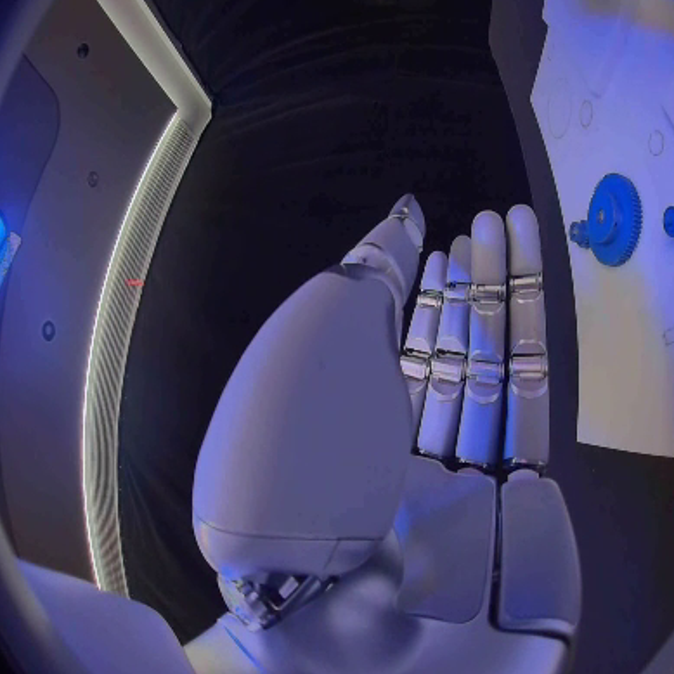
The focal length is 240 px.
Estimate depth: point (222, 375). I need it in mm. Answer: 871
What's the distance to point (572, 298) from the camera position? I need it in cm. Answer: 17.1
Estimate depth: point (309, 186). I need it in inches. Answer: 33.5
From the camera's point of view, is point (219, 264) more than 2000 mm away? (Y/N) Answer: N
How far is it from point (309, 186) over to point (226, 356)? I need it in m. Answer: 0.616
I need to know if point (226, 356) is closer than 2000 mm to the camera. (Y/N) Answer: Y
